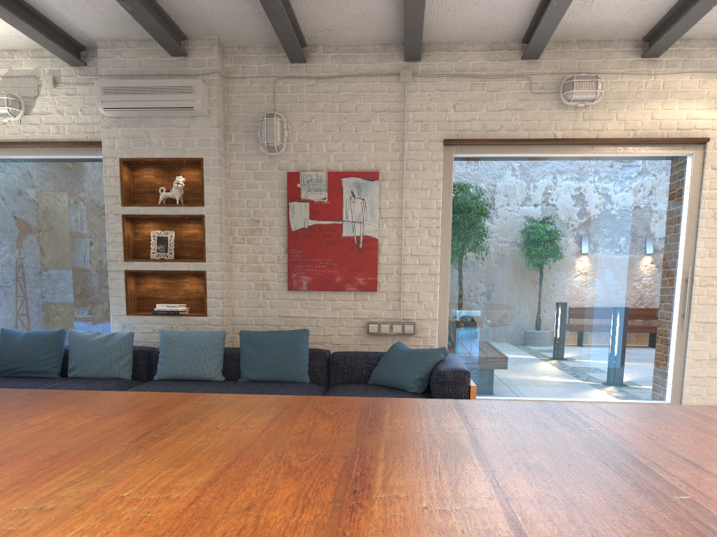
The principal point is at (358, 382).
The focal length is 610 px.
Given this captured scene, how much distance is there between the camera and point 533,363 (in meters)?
5.15

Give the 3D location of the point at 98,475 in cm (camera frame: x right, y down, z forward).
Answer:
(-30, 11, 70)

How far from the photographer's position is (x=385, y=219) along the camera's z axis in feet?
16.3

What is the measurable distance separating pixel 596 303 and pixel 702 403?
1.18 metres

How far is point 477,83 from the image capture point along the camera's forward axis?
476 centimetres

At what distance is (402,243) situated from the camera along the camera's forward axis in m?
4.96

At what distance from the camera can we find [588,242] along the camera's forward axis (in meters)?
4.97

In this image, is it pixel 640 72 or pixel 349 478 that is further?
pixel 640 72

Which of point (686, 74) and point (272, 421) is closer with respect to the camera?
point (272, 421)

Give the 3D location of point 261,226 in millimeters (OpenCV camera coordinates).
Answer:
(-802, -1292, 5049)

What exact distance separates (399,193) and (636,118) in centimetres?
190

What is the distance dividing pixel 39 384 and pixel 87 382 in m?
0.32

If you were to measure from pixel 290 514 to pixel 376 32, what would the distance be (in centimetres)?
486

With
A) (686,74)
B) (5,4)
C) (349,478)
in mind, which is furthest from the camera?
(686,74)

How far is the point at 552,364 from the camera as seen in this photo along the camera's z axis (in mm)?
5142

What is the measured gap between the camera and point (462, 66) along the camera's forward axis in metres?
4.75

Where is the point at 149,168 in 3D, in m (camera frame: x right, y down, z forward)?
(-1.73, -1.77, 5.04)

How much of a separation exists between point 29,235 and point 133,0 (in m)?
2.37

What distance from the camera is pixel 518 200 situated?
16.3 feet

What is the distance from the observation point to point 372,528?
0.55 meters

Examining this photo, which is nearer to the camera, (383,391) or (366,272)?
(383,391)

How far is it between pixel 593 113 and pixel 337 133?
200 cm

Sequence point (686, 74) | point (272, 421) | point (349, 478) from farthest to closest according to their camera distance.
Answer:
point (686, 74)
point (272, 421)
point (349, 478)
